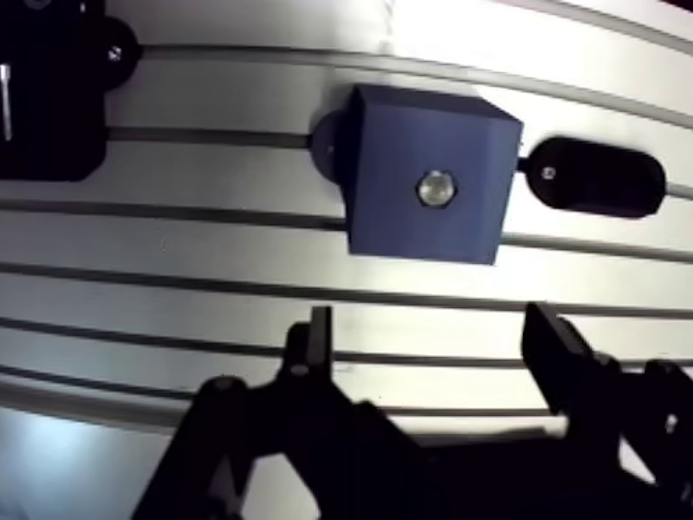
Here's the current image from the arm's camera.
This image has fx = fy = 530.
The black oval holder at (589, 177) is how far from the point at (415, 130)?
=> 13.5 cm
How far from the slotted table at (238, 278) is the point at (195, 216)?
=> 4.9 cm
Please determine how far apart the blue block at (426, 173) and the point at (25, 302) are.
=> 30.3 cm
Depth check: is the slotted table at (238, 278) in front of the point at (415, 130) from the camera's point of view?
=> no
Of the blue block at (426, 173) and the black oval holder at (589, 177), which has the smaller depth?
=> the blue block
